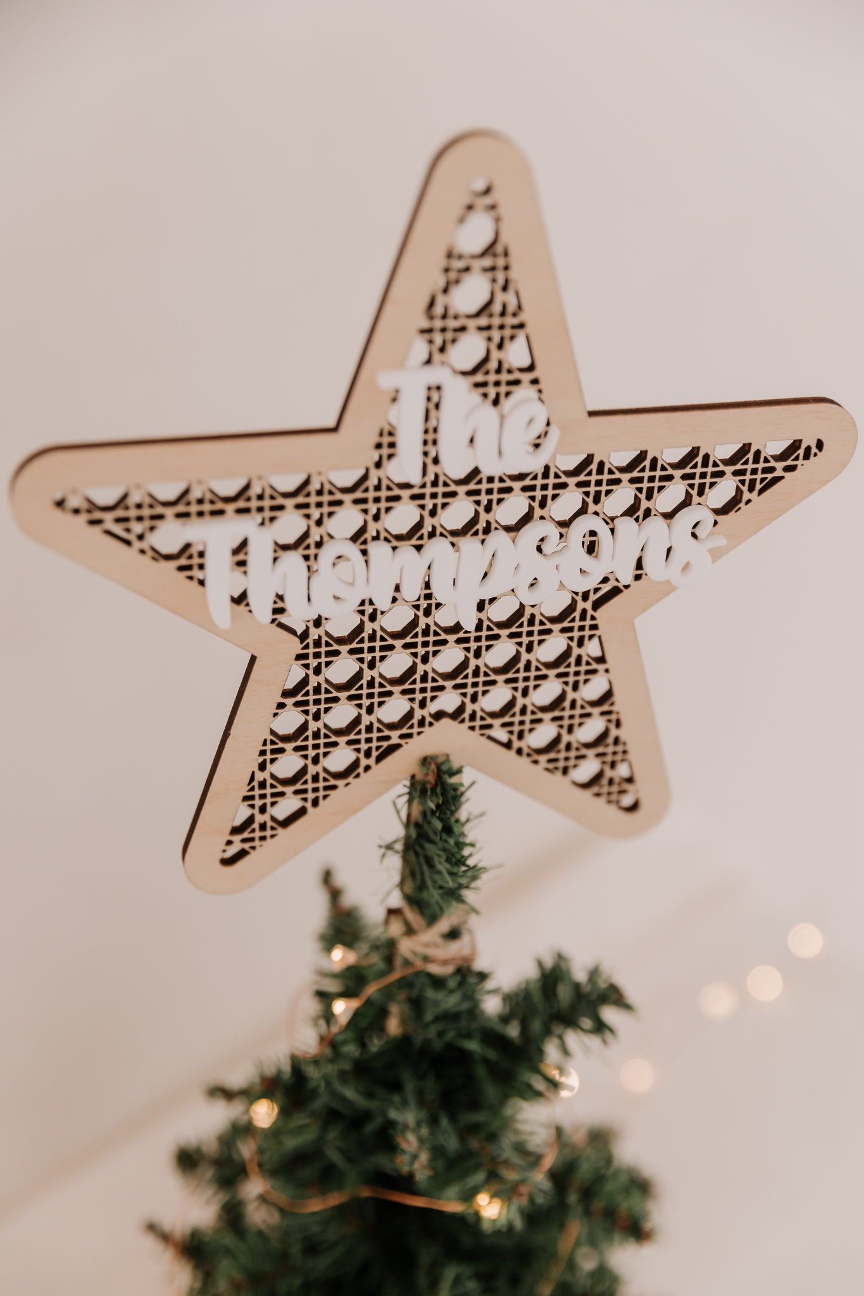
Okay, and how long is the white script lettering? 0.122 m
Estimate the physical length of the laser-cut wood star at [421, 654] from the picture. 0.187 m
